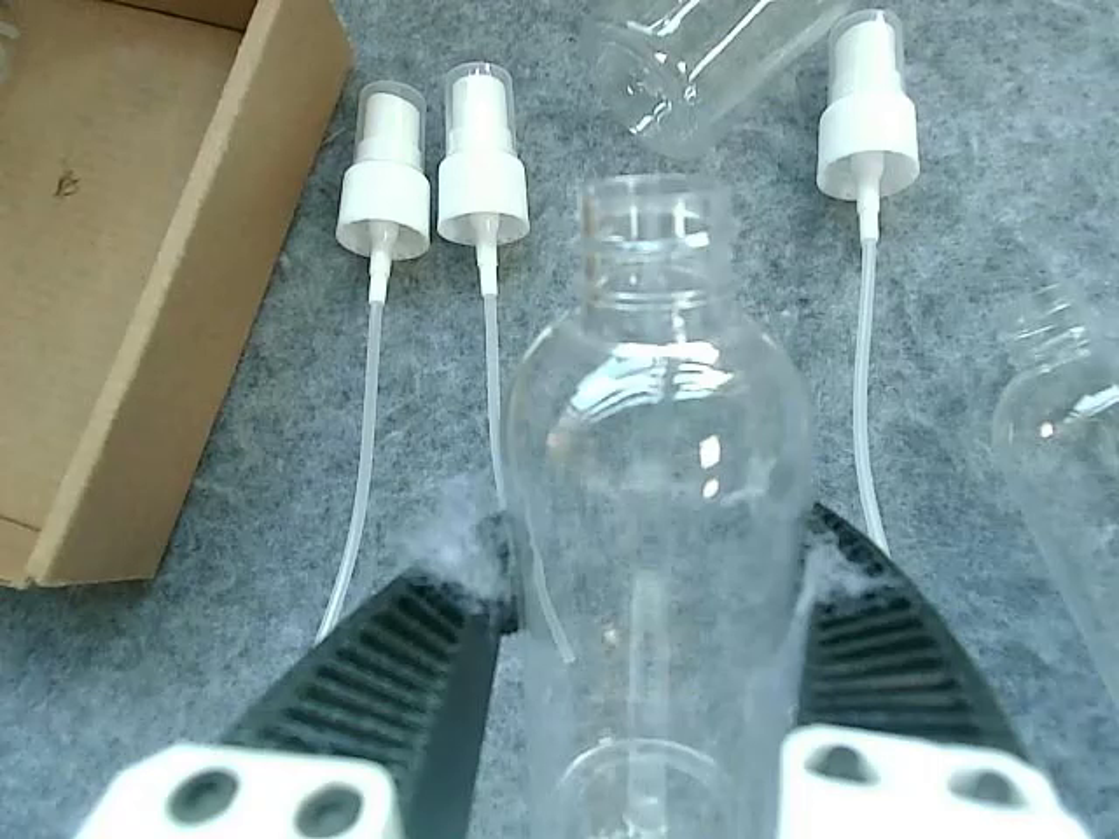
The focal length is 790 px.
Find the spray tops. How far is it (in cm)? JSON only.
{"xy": [479, 158], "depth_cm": 19.2}
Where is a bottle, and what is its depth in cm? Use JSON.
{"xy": [661, 525], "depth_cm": 10.9}
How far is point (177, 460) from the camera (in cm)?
19.1
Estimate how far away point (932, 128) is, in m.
0.202
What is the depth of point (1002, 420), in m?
0.187
